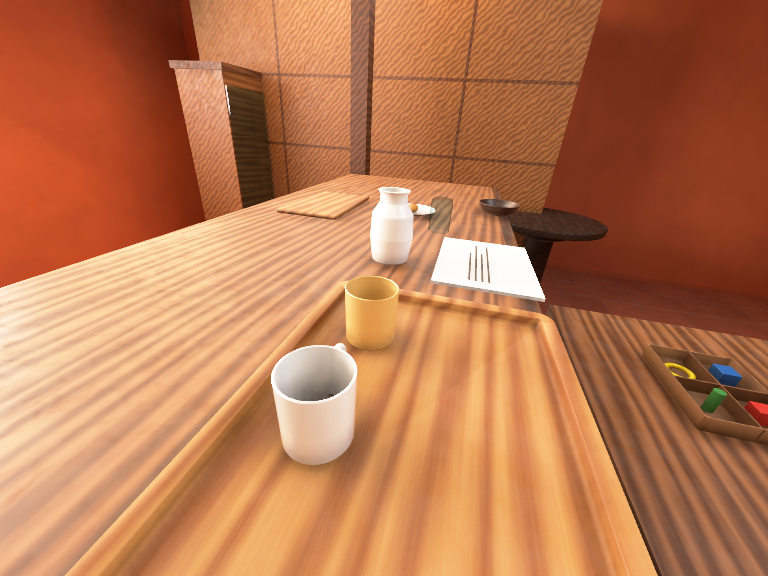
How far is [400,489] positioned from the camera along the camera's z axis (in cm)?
31.3

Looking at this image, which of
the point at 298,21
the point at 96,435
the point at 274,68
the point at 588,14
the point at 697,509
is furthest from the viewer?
the point at 274,68

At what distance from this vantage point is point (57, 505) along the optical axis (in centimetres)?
29.2

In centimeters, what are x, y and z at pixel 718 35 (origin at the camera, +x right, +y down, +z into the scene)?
(274.7, -207.4, 256.4)

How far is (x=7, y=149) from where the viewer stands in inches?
95.50

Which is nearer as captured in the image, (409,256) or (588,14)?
(409,256)

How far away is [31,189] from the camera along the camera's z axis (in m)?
2.598

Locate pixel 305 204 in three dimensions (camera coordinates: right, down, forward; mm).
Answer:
(-335, -357, 1334)

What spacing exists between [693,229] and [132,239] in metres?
5.953

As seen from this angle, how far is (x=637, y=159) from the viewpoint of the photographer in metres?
3.052

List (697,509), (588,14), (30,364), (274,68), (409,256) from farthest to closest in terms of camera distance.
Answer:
(274,68), (588,14), (409,256), (697,509), (30,364)

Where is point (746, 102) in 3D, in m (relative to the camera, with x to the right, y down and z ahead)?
(3.121, -1.597, 2.689)

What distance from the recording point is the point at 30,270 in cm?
267.8

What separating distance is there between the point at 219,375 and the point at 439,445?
0.319m

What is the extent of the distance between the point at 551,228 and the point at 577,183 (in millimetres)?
1429

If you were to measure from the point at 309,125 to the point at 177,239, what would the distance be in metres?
2.395

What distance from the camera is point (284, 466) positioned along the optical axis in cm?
32.7

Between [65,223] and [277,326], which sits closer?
[277,326]

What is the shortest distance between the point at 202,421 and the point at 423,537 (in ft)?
0.928

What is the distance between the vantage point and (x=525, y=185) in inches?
104.16

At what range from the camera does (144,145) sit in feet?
11.235

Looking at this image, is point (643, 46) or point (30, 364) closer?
point (30, 364)

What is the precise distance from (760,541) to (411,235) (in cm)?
80.8
